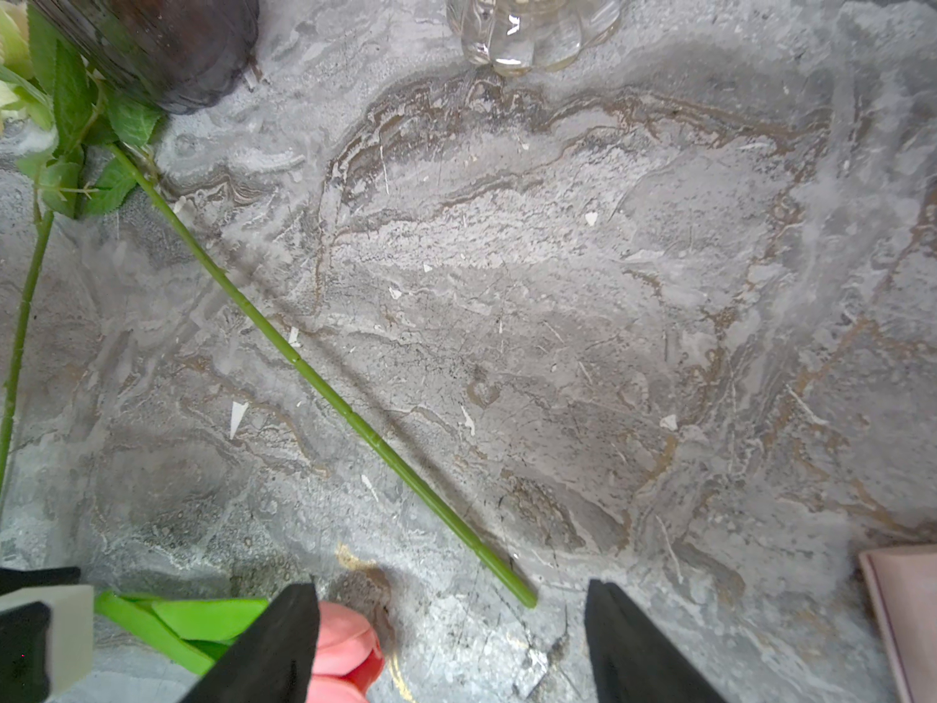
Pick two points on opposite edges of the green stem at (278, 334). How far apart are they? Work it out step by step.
True size ≈ 30.8 cm
Endpoints: (135, 180), (532, 607)
Apparent size = √((532 - 135)² + (607 - 180)²) = 583 px
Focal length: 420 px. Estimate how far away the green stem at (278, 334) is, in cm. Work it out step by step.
Distance = focal length × true size / apparent size = 420 × 30.8 / 583 = 22.2 cm
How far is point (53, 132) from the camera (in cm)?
30.2
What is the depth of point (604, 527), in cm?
16.5
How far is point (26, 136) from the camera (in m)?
0.312
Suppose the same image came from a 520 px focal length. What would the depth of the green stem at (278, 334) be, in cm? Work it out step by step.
Distance = focal length × true size / apparent size = 520 × 30.8 / 583 = 27.5 cm
